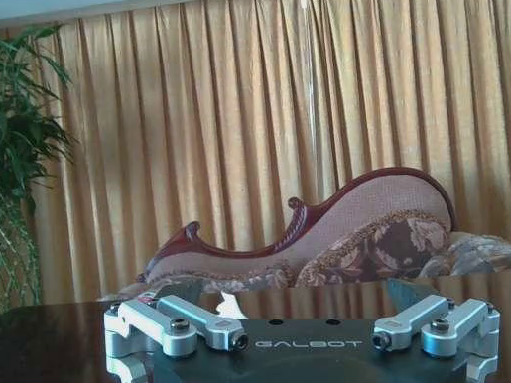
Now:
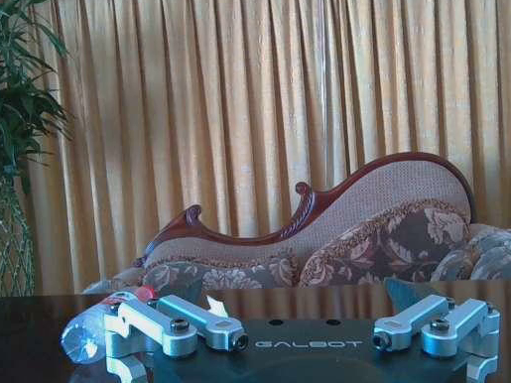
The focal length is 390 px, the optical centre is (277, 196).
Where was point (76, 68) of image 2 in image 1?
[77, 95]
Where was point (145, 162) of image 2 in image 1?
[144, 182]
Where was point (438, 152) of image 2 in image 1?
[420, 166]
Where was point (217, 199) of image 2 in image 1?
[214, 216]
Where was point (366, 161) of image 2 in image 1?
[354, 176]
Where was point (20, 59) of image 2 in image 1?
[26, 88]
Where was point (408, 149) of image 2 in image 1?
[392, 164]
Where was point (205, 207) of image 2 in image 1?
[203, 224]
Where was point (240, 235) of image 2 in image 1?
[237, 249]
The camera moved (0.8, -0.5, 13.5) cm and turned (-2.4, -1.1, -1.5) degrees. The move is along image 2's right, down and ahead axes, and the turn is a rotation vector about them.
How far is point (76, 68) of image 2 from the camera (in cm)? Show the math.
Match in image 1: (77, 95)
Lens distortion: small
With the camera's turn undone = (77, 95) rotated by (2.4, 1.1, 1.5) degrees = (87, 73)
Shift in x = 87 - 76 = 11 px
Pixels from centre = 87 - 277 = -190 px
Depth = (focal length · move right - pixels from centre · move ahead) / shift = (390 · 0.8 - (-190) · 13.5) / 11 = (312 - (-2565)) / 11 = 2877 / 11 = 261.5 cm
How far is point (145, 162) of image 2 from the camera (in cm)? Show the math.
Match in image 1: (144, 182)
Lens distortion: small
With the camera's turn undone = (144, 182) rotated by (2.4, 1.1, 1.5) degrees = (153, 162)
Shift in x = 153 - 145 = 8 px, too small to triangulate
Depth by eye ≈ 258.0 cm
